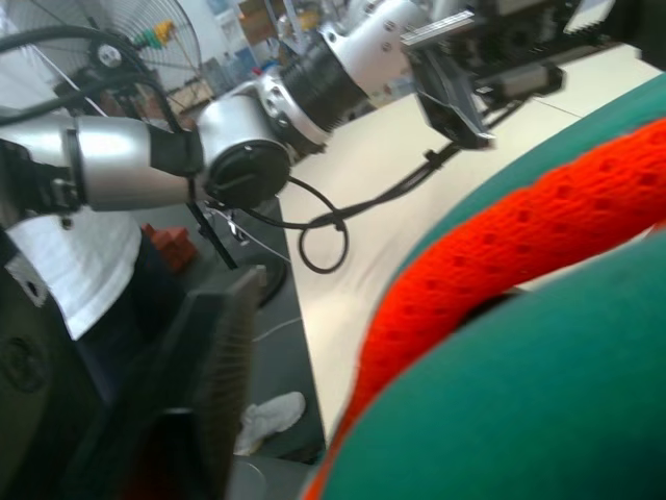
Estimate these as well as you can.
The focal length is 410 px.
- Checking: how far is the spot at x=290, y=111 from my camera right now (centimetres)?
- Roughly 28.1 centimeters
- Checking: how far is the spot at x=634, y=456 from my camera right now (centimetres)?
- Roughly 5.3 centimeters
- Checking: how far is the spot at x=216, y=315 from my camera right now (centimetres)?
- Roughly 7.6 centimeters
- Checking: how far is the spot at x=164, y=132 from my camera right now (centimetres)?
- Roughly 28.3 centimeters
- Checking: how far is the spot at x=516, y=416 from my camera right now (centimetres)?
- Roughly 5.6 centimeters
- Checking: how far is the spot at x=260, y=134 from my camera right now (centimetres)?
- Roughly 27.8 centimeters
- From this vantage point, how far off is the spot at x=382, y=422 (centimetres)?
- Roughly 6.2 centimeters
- I'd like to know the distance between the spot at x=382, y=422 and the spot at x=260, y=134. Report lengths in centimetres.
- Roughly 24.6 centimeters
